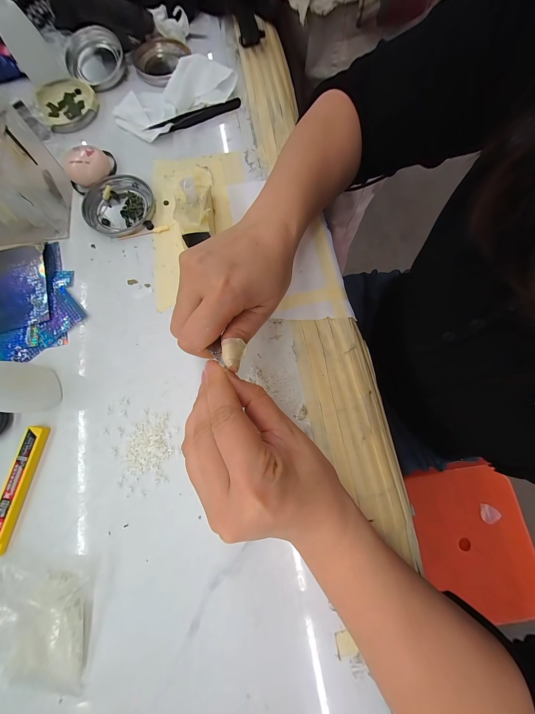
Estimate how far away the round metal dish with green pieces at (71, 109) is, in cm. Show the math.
Opposite edges: (36, 105), (99, 105)
Real span ≈ 8.3 cm
Span in pixels = 99 - 36 = 63 px
Focal length ≈ 230 px
Distance = focal length · real span / span in pixels = 230 · 8.3 / 63 = 30.3 cm
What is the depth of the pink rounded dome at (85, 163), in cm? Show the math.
Opposite edges: (62, 166), (114, 166)
Real span ≈ 6.1 cm
Span in pixels = 114 - 62 = 52 px
Distance = focal length · real span / span in pixels = 230 · 6.1 / 52 = 27.0 cm
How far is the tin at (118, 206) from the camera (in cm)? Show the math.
Opposite edges: (81, 206), (155, 206)
Real span ≈ 8.6 cm
Span in pixels = 155 - 81 = 74 px
Distance = focal length · real span / span in pixels = 230 · 8.6 / 74 = 26.7 cm
